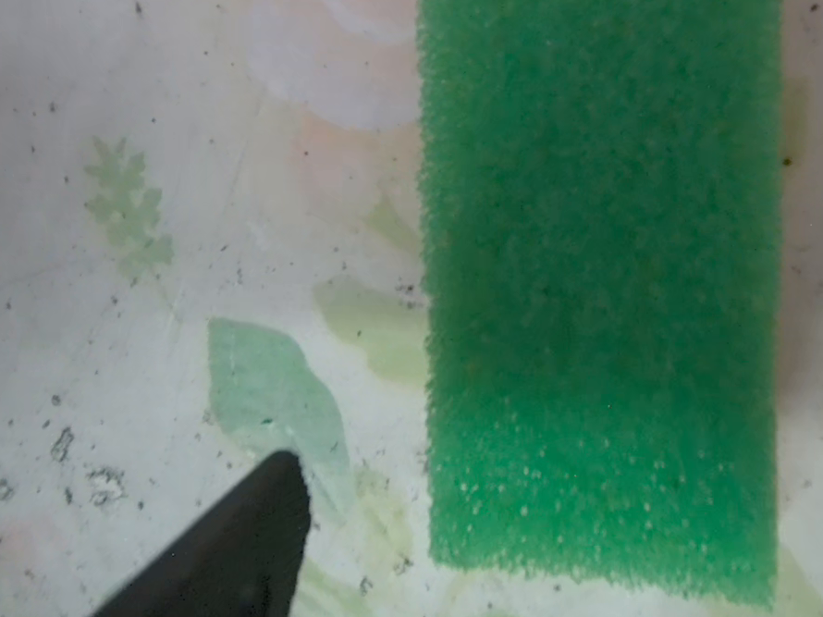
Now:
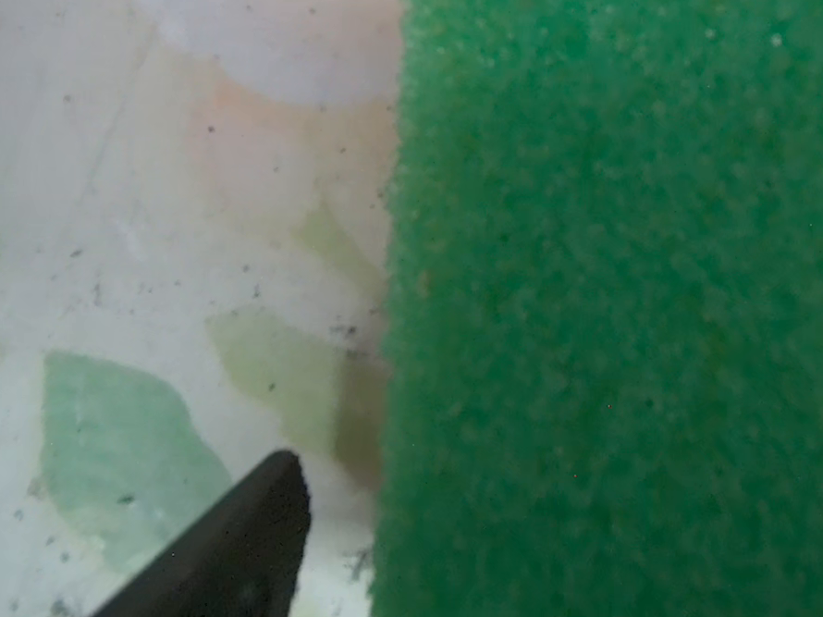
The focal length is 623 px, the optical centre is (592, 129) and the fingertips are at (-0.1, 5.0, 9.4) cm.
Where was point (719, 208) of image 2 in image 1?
[639, 170]
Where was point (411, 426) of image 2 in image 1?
[446, 339]
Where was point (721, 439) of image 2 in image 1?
[656, 334]
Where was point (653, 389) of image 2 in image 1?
[606, 302]
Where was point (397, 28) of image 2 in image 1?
[416, 70]
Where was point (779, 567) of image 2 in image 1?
[707, 422]
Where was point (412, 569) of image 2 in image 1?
[454, 442]
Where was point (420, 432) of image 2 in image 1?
[453, 342]
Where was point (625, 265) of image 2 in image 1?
[578, 216]
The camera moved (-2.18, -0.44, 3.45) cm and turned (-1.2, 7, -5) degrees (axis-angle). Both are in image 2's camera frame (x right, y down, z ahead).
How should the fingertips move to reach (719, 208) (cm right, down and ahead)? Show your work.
In image 1: (639, 170)
Lens distortion: small
Corrected for the turn = (639, 170) rotated by (1.2, -7, 5) degrees = (560, 157)
Disparity in x = 560 - 719 = -159 px
Pixels from centre = 560 - 592 = -32 px
Depth = (focal length × move right - pixels from centre × move ahead) / disparity = (623 × (-2.18) - (-32) × 3.45) / (-159) = (-1358.14 - (-110.4)) / (-159) = -1247.74 / (-159) = 7.8 cm
Right of the camera = (x - centre x) × depth / focal length = (719 - 592) × 7.8 / 623 = 1.6 cm
Down from the camera = (y - centre y) × depth / focal length = (208 - 129) × 7.8 / 623 = 1.0 cm
Offset = (right, down, depth) - fingertips = (1.6, 1.0, 7.8) - (-0.1, 5.0, 9.4) = (1.7, -4.0, -1.6) cm
Would the fingertips close on that exact spot? no
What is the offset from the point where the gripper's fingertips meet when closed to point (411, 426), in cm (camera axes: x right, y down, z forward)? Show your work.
In image 1: (446, 339)
Lens distortion: small
Corrected for the turn = (446, 339) rotated by (1.2, -7, 5) degrees = (346, 315)
Disparity in y = 315 - 426 = -111 px
Pixels from centre = 315 - 129 = 186 px
Depth = (focal length × move down - pixels from centre × move ahead) / disparity = (623 × (-0.44) - 186 × 3.45) / (-111) = (-274.12 - 641.7) / (-111) = -915.82 / (-111) = 8.3 cm
Right of the camera ≈ -2.4 cm
Down from the camera ≈ 3.7 cm
Offset = (right, down, depth) - fingertips = (-2.4, 3.7, 8.3) - (-0.1, 5.0, 9.4) = (-2.3, -1.3, -1.1) cm
Would the fingertips close on that exact spot? maybe
